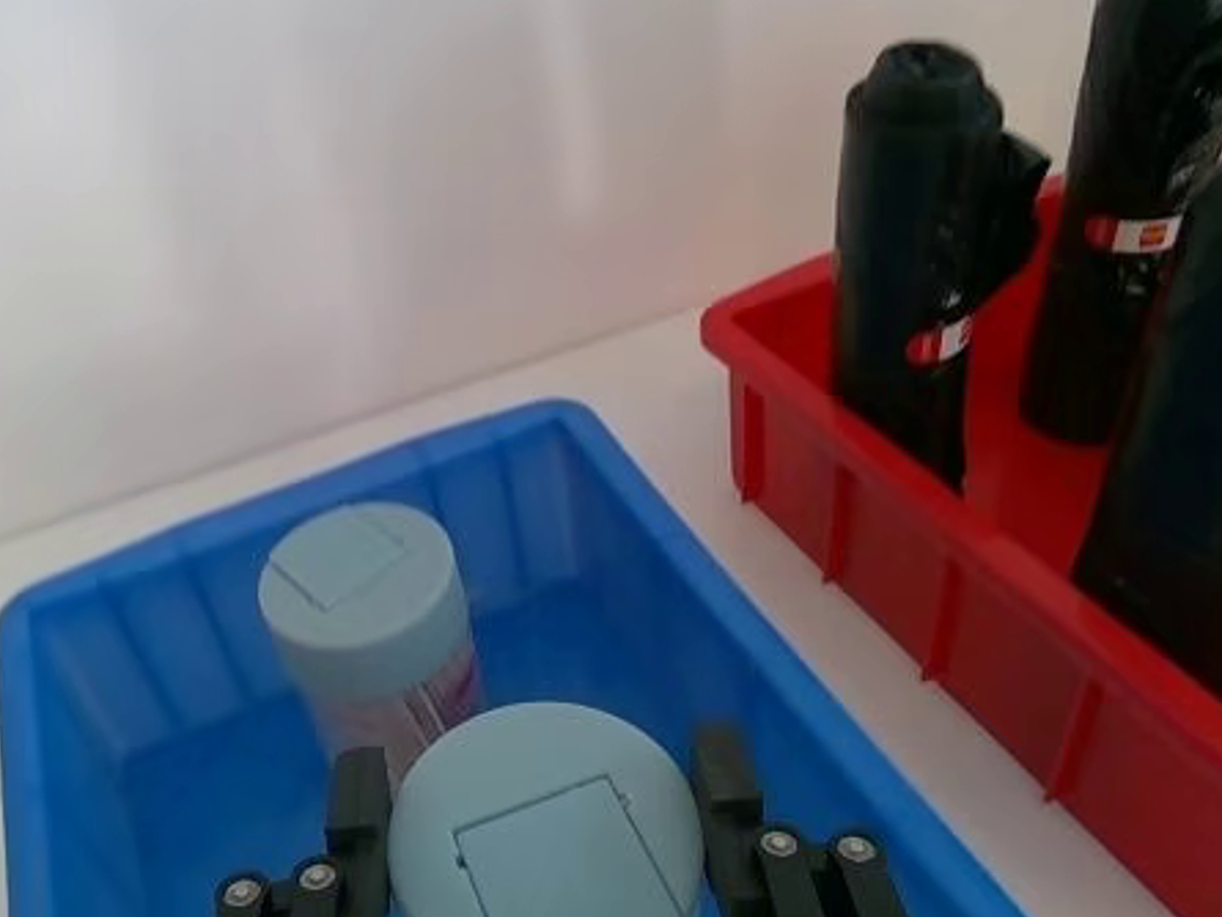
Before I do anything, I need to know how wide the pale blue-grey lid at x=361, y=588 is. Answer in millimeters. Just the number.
45
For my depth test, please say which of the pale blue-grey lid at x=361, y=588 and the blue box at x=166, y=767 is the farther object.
blue box
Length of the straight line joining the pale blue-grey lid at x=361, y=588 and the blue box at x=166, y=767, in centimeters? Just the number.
10.8
